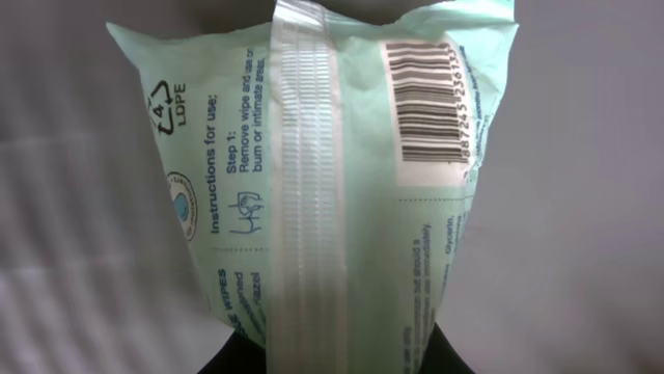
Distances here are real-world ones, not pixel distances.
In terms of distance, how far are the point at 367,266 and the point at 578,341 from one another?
6.00 inches

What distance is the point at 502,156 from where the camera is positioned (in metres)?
0.124

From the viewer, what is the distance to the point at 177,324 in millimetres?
150

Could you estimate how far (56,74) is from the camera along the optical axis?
0.375 ft

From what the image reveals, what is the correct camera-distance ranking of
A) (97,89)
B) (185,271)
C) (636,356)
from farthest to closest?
(636,356) → (185,271) → (97,89)

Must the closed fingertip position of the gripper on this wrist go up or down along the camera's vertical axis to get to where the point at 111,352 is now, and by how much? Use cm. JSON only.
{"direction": "down", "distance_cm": 4.0}

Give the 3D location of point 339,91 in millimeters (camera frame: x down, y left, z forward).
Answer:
(-20, -1, 71)

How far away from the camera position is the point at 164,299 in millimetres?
146

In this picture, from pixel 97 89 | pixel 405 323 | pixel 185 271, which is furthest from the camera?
pixel 185 271

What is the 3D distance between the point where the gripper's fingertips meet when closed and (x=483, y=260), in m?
0.074

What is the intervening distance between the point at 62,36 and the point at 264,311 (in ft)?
0.383

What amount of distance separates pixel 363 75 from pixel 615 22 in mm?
103

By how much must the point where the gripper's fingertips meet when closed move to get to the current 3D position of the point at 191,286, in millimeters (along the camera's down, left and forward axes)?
(9, 61, 50)

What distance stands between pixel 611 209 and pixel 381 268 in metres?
0.128

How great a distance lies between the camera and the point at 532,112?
0.394ft

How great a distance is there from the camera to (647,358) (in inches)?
6.73

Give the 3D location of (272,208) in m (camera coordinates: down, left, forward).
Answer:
(0.004, 0.012, 0.066)

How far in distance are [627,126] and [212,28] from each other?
0.520 feet

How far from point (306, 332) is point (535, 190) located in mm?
109

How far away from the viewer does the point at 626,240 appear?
14.5 centimetres

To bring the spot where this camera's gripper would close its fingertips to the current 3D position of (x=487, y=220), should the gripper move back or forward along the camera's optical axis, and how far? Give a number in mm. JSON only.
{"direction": "forward", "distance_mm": 36}

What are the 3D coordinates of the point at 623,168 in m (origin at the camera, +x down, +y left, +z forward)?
(-0.008, -0.115, 0.133)

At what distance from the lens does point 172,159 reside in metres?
0.072

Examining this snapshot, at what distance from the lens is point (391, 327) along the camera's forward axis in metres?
0.066

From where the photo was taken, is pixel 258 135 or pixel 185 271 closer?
pixel 258 135
